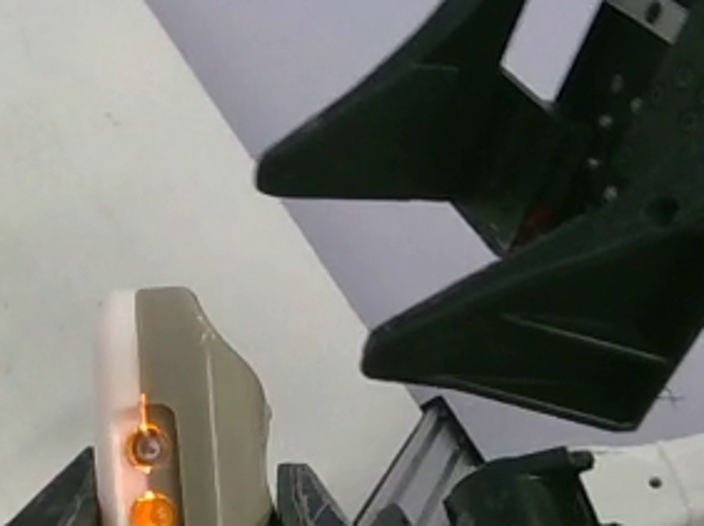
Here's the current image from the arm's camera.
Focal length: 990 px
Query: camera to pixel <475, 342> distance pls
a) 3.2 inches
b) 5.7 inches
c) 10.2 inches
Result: c
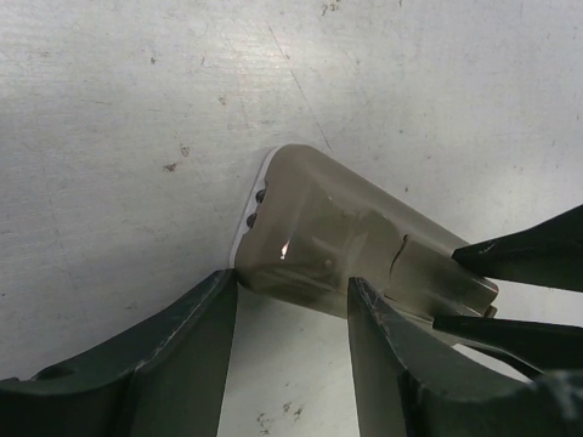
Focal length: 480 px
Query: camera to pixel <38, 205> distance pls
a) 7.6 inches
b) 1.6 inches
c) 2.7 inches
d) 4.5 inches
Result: d
